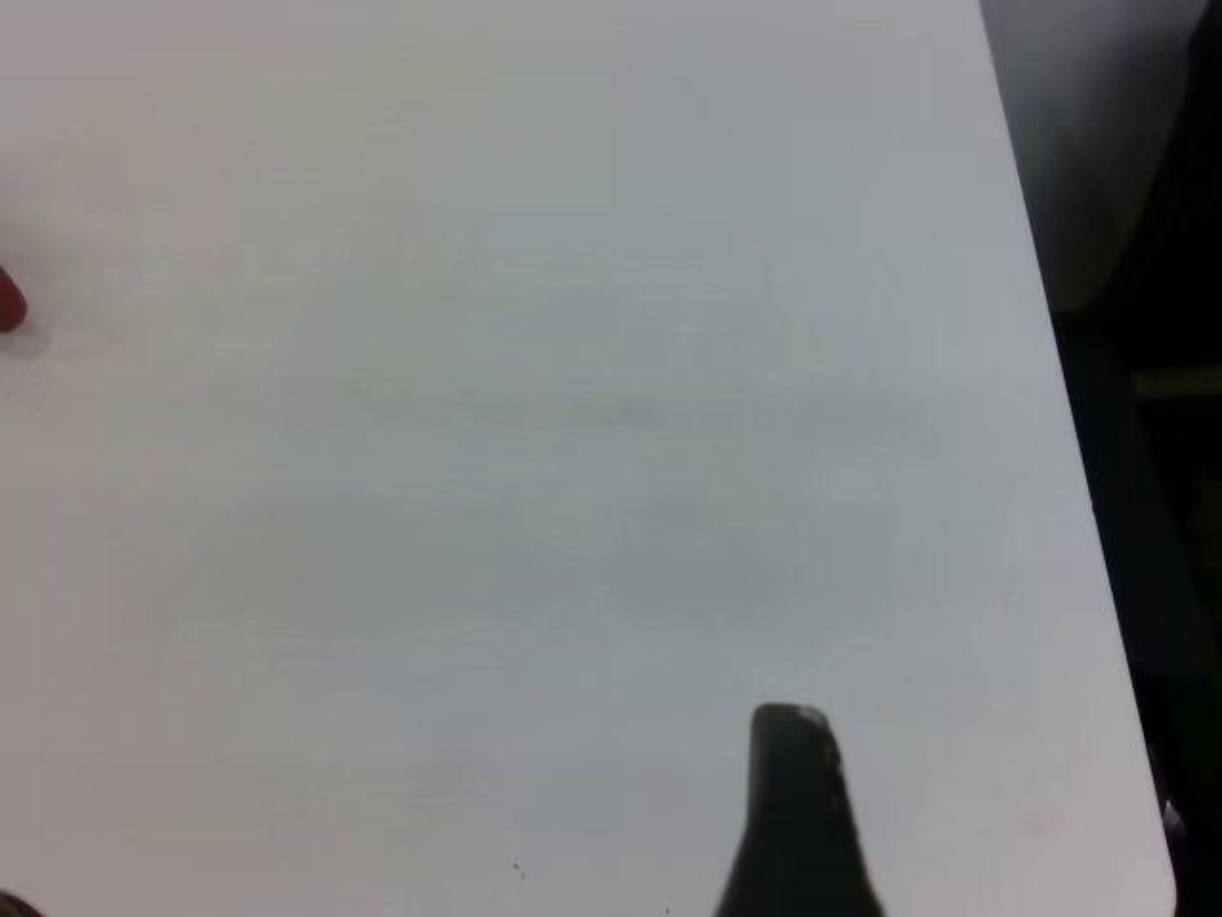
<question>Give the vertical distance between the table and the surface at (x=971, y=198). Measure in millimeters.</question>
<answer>0 mm.</answer>
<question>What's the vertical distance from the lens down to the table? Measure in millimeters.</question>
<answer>469 mm.</answer>
